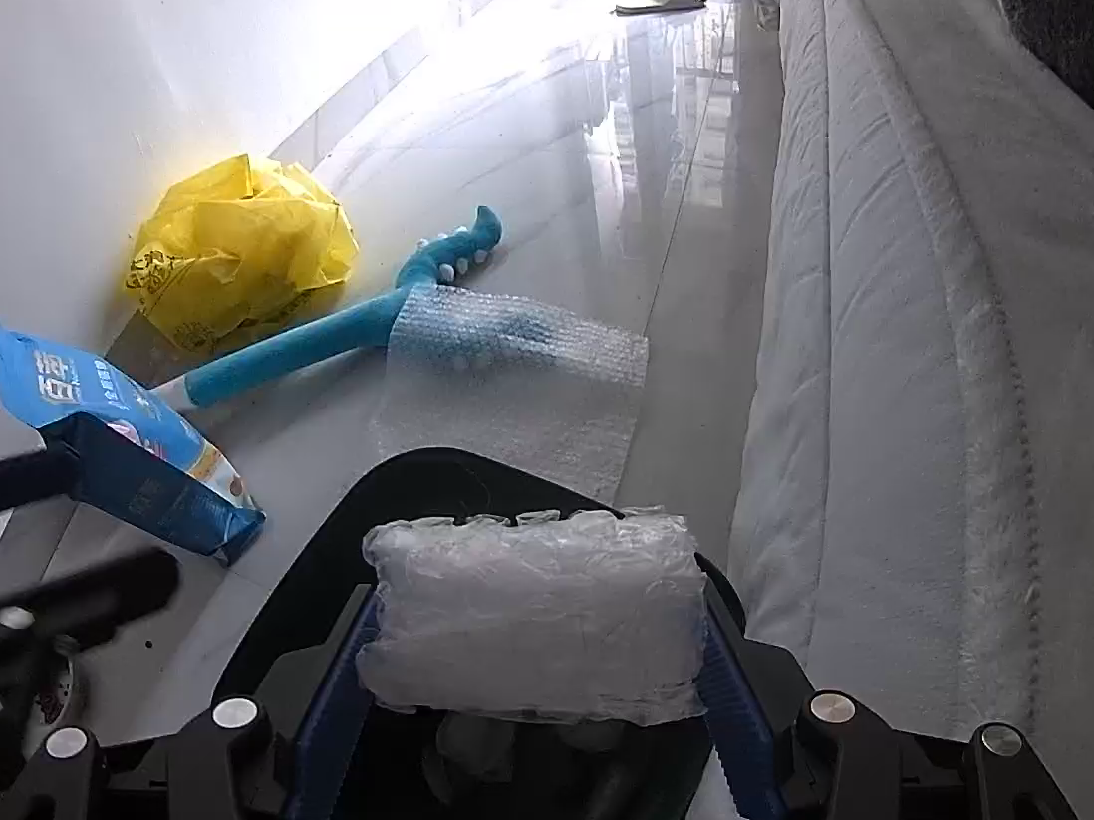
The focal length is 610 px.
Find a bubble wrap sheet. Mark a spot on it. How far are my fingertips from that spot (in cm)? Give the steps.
Where the fingertips would meet: pixel (538, 600), depth ≈ 12.9 cm
Bubble wrap sheet: pixel (520, 383), depth ≈ 68.5 cm
Forward = object depth − fingertip depth = 68.5 − 12.9 = 55.6 cm
Right of the fingertips ≈ -1.5 cm
Down from the fingertips ≈ -9.0 cm
Straight-line distance = √(forward² + right² + down²) = √(55.6² + (-1.5)² + (-9.0)²) = 56.3 cm
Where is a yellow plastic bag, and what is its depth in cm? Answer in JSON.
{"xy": [237, 243], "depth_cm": 72.8}
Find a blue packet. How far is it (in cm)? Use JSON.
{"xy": [148, 467], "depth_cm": 49.6}
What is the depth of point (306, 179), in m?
0.893
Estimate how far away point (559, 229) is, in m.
0.839
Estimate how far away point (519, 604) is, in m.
0.103
